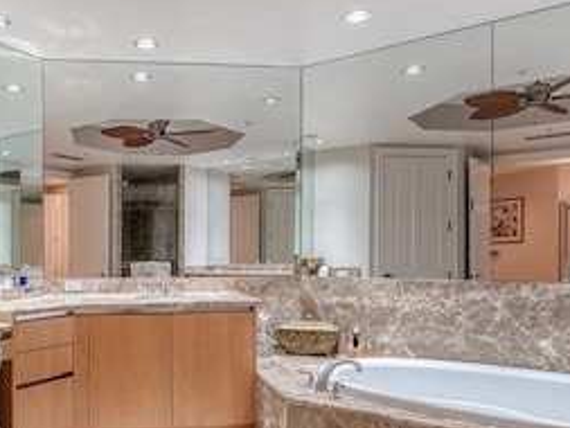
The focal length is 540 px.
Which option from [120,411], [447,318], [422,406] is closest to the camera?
[422,406]

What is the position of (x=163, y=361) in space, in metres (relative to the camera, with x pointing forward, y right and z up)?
(3.14, -0.76, -0.90)

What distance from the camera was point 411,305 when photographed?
369 centimetres

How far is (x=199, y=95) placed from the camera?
388 cm

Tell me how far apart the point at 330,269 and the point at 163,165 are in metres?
1.41

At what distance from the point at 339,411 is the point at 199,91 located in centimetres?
239

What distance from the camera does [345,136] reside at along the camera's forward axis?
3992 mm

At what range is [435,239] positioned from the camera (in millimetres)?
3778

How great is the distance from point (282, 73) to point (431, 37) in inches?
39.0

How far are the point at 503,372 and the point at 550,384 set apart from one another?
0.22 metres

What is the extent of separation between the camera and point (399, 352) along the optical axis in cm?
365

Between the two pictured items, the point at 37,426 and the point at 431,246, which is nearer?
the point at 37,426

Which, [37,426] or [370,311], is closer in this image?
[37,426]

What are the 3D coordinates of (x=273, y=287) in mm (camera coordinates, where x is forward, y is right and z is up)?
(3841, -118, -525)

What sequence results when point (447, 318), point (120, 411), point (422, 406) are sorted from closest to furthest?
point (422, 406) → point (120, 411) → point (447, 318)

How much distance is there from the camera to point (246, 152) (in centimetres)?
403

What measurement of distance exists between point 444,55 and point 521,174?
87 cm

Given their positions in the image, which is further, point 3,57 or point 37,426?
point 3,57

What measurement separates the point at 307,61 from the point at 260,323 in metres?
1.88

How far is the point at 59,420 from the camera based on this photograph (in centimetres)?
282

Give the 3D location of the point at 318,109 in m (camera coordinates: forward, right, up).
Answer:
(4.03, 0.19, 0.75)

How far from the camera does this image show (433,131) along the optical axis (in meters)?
3.79

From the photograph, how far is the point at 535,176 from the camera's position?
3589 mm
